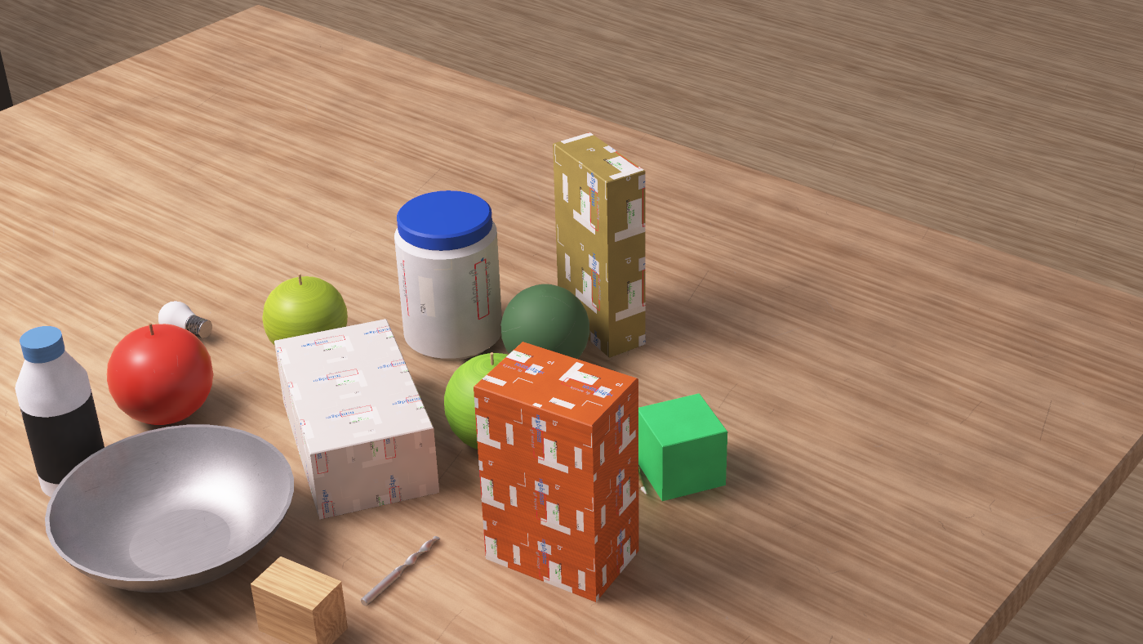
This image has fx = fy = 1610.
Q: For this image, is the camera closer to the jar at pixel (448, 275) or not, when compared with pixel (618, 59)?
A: Yes.
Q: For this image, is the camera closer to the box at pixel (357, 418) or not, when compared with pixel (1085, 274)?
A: Yes.
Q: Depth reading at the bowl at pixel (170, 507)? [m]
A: Looking through the camera, the bowl at pixel (170, 507) is about 1.21 m away.
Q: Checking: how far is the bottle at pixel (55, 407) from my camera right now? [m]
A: Measured from the camera, the bottle at pixel (55, 407) is 1.19 m away.
